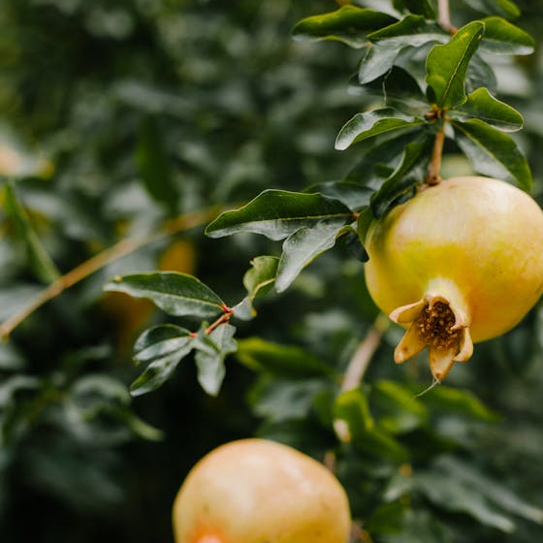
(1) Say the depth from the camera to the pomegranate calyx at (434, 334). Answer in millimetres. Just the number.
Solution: 484
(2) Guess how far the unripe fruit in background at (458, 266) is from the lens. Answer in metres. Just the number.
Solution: 0.459
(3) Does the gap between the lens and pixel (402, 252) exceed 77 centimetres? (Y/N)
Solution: N.
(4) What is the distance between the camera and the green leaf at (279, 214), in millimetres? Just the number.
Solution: 480
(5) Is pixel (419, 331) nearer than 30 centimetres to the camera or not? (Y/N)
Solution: N.
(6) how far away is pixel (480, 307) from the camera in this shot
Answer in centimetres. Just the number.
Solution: 47.4
